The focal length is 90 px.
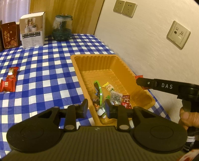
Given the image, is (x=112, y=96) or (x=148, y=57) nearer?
(x=112, y=96)

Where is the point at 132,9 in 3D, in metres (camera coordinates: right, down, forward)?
(0.186, -0.361, 0.360)

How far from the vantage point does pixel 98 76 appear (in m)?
0.374

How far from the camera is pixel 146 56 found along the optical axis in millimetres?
379

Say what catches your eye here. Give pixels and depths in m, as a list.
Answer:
- orange tray [125, 69]: 0.358 m

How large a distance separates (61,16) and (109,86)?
0.448 metres

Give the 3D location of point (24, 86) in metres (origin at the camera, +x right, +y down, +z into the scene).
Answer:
(-0.249, 0.029, 0.247)

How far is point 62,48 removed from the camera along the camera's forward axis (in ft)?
1.505

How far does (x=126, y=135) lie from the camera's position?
0.166 feet

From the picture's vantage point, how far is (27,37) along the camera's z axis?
35.3cm

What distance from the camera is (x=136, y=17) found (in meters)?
0.361

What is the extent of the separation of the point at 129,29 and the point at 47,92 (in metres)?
0.478

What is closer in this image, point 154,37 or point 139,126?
point 139,126

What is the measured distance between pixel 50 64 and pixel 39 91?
0.472ft

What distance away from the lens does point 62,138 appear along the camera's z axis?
0.047 metres

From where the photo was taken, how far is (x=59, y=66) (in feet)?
1.175

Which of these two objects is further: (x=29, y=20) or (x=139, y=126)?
(x=29, y=20)

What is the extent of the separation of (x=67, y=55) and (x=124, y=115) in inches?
16.22
